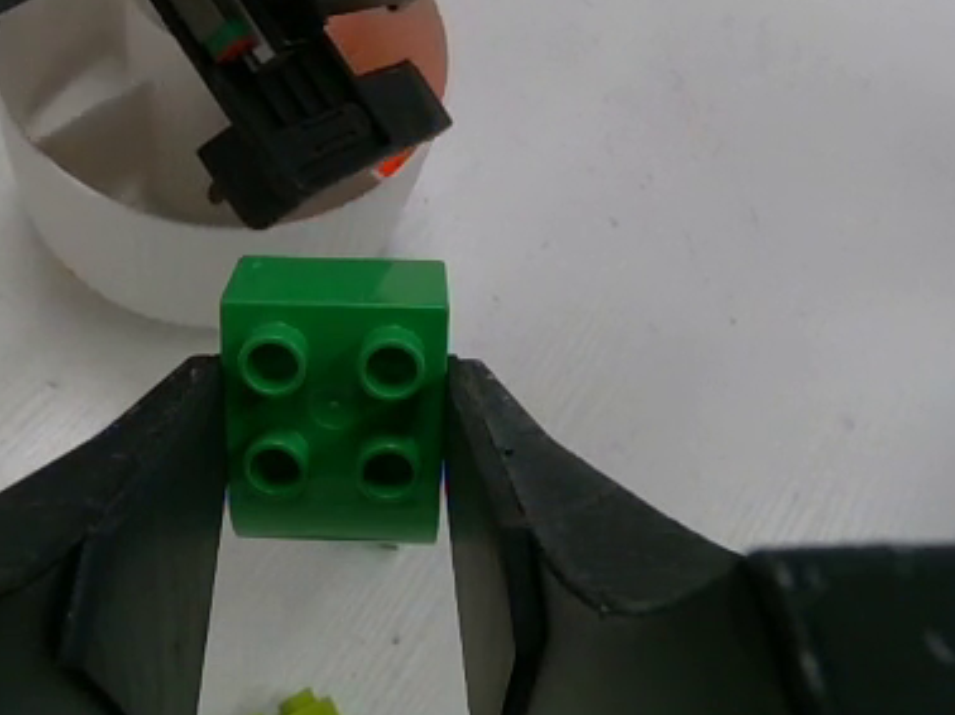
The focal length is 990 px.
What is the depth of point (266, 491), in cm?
14.0
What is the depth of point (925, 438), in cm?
40.3
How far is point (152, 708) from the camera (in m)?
0.097
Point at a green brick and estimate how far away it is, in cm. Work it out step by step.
Location: (332, 339)
Edges: (330, 540), (337, 262)
Apparent size = √((337 - 330)² + (540 - 262)²) = 278 px
Actual size ≈ 4.1 cm
Distance from the camera = focal length · actual size / apparent size = 990 · 4.1 / 278 = 14.6 cm
